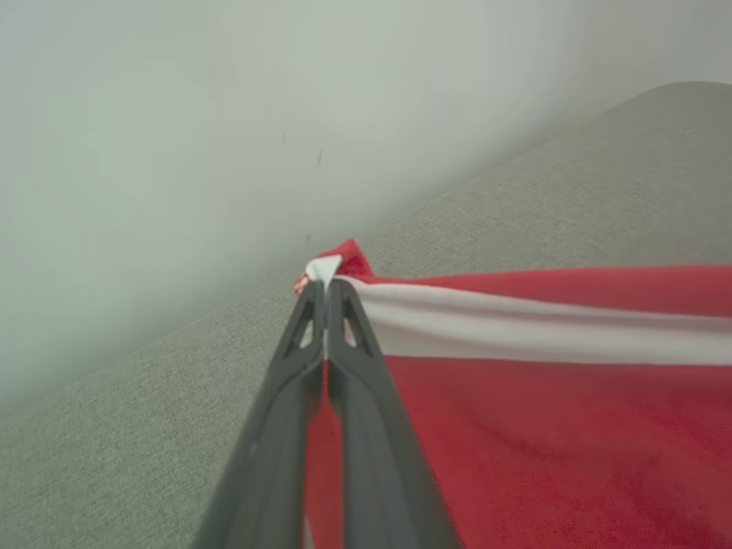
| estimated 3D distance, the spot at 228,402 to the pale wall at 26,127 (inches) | 9.8 |
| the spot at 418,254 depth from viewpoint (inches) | 12.8 |
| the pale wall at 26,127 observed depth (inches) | 10.8 |
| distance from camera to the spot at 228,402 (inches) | 9.1 |
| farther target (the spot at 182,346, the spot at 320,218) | spot at 320,218 |
